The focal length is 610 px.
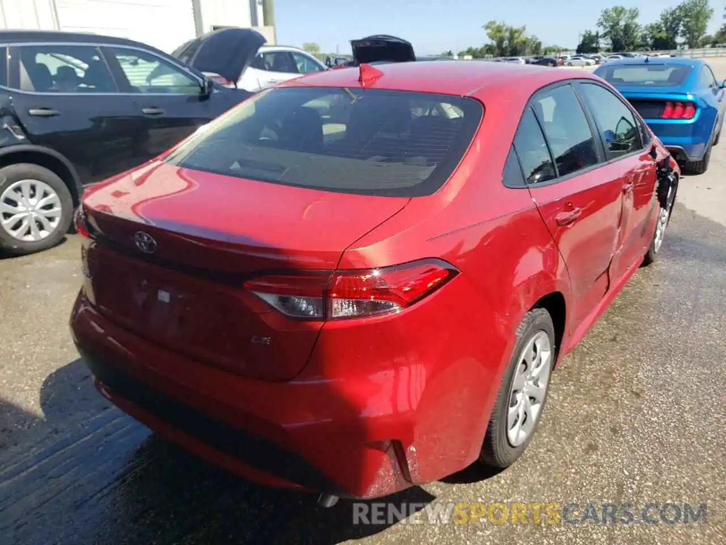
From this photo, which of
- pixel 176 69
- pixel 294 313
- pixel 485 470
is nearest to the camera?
pixel 294 313

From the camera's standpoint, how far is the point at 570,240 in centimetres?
262

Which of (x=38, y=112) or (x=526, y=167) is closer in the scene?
(x=526, y=167)

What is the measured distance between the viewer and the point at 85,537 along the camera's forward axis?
87.7 inches

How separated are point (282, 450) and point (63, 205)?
13.7 feet

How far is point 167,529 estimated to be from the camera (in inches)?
89.0

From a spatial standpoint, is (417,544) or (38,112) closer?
(417,544)

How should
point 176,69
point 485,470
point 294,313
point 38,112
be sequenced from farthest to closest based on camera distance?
point 176,69
point 38,112
point 485,470
point 294,313

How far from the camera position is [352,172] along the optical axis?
7.44 feet

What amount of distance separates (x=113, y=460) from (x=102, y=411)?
16.3 inches

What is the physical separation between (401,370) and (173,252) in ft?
2.60

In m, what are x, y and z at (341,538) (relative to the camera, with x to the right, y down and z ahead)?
(-0.08, 0.99, 2.25)

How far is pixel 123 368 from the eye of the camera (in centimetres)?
213

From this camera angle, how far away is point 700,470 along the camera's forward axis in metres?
2.58

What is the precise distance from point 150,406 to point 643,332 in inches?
120

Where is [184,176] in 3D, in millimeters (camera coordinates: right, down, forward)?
(-706, -381, 2398)

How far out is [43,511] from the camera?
2344 millimetres

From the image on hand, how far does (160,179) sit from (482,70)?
1575mm

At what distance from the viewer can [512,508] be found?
238 centimetres

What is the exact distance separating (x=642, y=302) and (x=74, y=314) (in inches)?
144

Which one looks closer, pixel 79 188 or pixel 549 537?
pixel 549 537

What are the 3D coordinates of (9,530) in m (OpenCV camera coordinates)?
(-1.32, 0.96, 2.26)

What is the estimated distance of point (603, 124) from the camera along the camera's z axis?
11.1 ft
